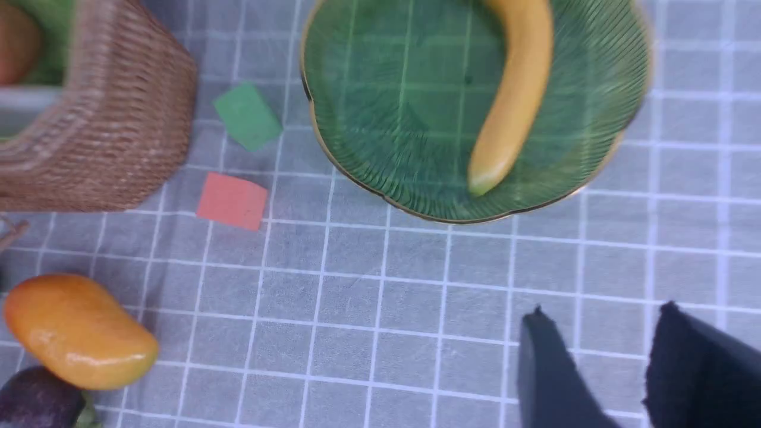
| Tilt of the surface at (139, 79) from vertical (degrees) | 3° |
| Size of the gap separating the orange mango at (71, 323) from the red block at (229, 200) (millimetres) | 89 mm |
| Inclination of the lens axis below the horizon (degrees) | 74° |
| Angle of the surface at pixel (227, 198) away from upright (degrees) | 86° |
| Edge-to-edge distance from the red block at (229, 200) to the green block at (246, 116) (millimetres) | 30 mm |
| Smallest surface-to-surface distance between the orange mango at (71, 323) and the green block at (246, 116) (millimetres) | 150 mm |
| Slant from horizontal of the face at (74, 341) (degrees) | 19° |
